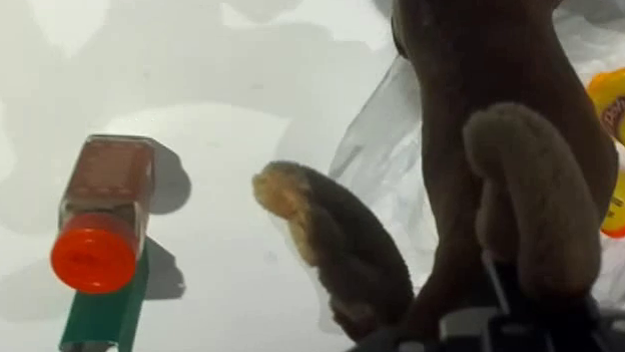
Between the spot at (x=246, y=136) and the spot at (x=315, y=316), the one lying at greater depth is the spot at (x=315, y=316).
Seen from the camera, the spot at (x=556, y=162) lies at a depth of 14 centimeters.
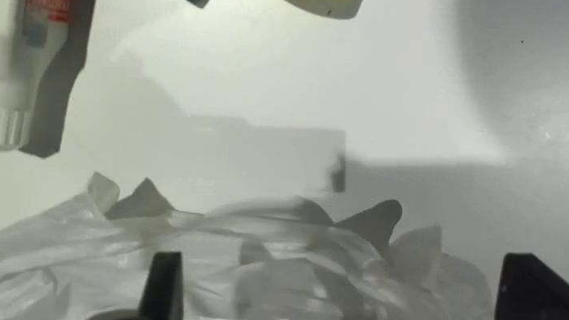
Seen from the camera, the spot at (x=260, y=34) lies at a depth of 28 centimeters.
